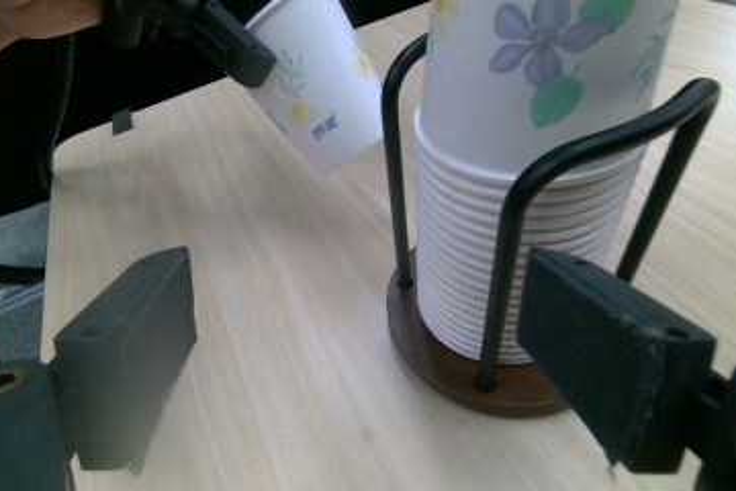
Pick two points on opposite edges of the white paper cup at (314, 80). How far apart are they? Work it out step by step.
True size ≈ 5.9 cm
Edge pixels: (262, 107), (364, 55)
Size in the image = √((364 - 262)² + (107 - 55)²) = 114 px
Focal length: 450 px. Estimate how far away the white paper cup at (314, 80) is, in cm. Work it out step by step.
Depth = focal length · true size / size in the image = 450 · 5.9 / 114 = 23.3 cm
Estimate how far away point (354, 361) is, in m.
0.22
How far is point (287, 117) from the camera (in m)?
0.23
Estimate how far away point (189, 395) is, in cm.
22.4
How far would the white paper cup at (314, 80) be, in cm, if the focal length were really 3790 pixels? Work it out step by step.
Depth = focal length · true size / size in the image = 3790 · 5.9 / 114 = 196.1 cm
